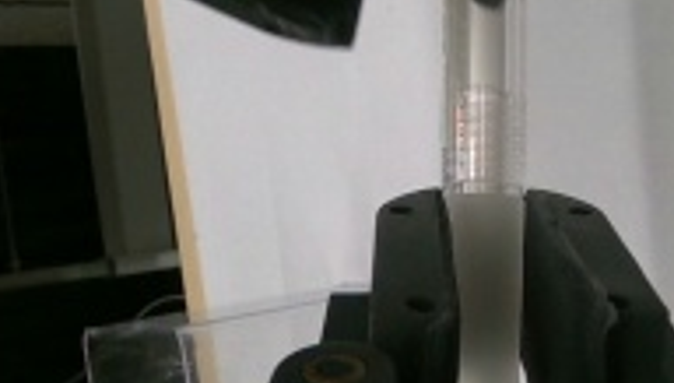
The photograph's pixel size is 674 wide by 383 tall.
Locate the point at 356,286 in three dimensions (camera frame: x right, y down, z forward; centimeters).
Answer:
(0.9, 3.9, 31.4)

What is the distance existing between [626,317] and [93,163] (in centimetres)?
176.6

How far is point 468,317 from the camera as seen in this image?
0.097 m

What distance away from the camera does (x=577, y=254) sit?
8.7cm

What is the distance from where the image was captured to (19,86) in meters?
1.794

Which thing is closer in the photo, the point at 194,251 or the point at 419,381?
the point at 419,381

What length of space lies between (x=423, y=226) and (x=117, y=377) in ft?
0.683

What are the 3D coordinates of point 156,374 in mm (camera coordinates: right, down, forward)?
(-63, 65, 277)

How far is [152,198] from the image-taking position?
1.737 meters

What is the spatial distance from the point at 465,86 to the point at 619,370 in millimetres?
39

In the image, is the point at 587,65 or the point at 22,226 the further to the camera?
the point at 22,226

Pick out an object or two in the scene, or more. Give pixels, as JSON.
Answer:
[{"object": "clear plastic pen", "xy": [486, 128]}]

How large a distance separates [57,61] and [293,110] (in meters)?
1.639

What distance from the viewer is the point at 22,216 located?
5.626ft

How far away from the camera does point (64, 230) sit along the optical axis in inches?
68.55

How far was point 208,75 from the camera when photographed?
15.86 inches

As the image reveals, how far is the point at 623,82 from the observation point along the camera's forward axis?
7.35 inches

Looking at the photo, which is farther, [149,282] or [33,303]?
[149,282]
